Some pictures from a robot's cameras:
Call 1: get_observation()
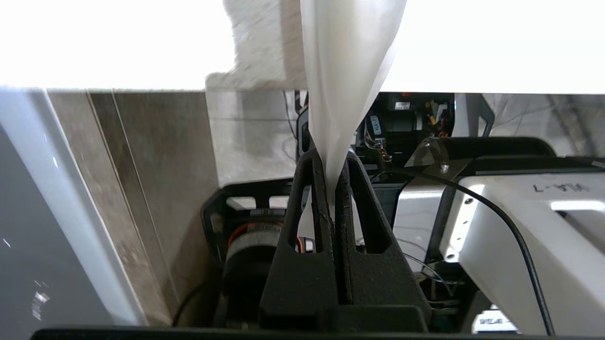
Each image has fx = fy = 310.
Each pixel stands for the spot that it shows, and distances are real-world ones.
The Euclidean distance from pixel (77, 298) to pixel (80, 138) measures 0.419 m.
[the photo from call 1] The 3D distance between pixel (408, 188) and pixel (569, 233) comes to 0.157 m.
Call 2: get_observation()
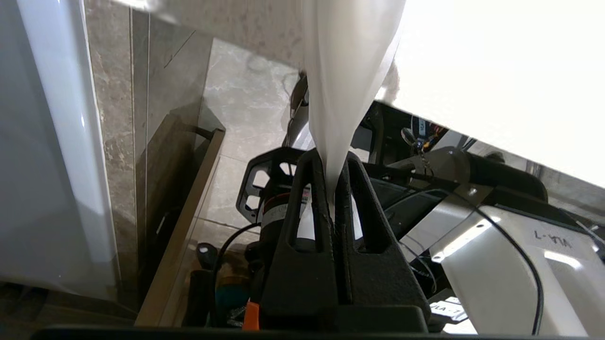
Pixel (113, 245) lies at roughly 0.839 m from the camera.
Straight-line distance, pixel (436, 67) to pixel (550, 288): 0.338 m.
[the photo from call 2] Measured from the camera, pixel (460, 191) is 0.417 m away.
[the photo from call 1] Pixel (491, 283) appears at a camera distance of 0.358 m.
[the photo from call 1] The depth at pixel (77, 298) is 0.694 m.
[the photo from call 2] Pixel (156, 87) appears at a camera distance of 0.620 m.
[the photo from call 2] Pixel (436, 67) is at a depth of 0.185 m.
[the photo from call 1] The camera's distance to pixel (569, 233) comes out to 0.297 m.
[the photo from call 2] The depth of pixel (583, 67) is 0.181 m.
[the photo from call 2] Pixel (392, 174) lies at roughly 0.387 m from the camera.
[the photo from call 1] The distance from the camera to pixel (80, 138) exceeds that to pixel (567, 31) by 0.295 m.
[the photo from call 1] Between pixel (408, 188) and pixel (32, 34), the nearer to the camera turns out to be pixel (32, 34).
